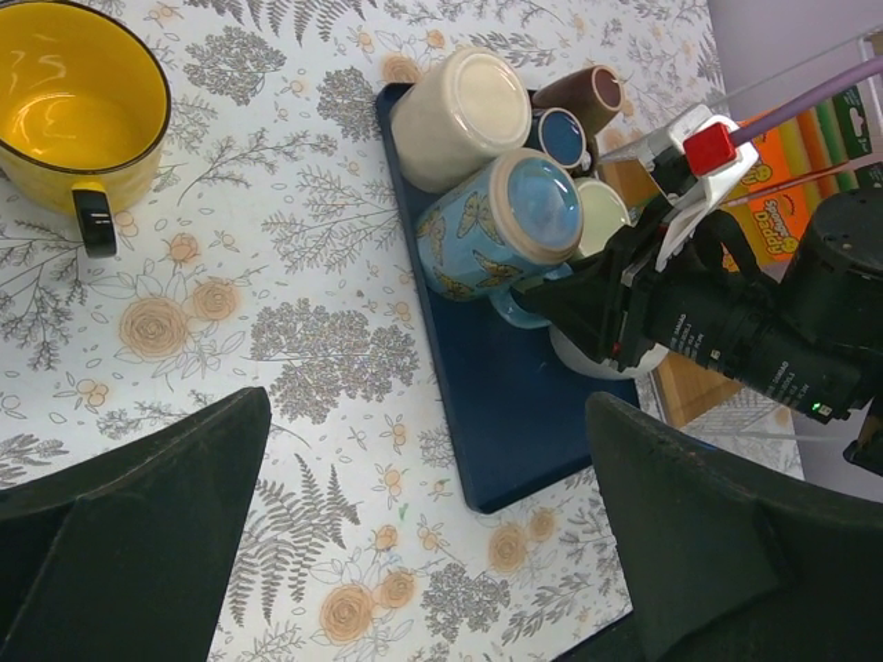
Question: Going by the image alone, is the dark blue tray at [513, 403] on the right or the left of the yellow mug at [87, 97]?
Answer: right

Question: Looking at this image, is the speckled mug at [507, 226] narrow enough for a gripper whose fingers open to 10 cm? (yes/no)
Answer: yes

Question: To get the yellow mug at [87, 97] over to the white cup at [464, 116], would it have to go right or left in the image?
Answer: right

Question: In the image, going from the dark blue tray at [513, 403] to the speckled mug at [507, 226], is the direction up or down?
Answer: up

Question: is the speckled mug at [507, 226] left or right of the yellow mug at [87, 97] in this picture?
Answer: right

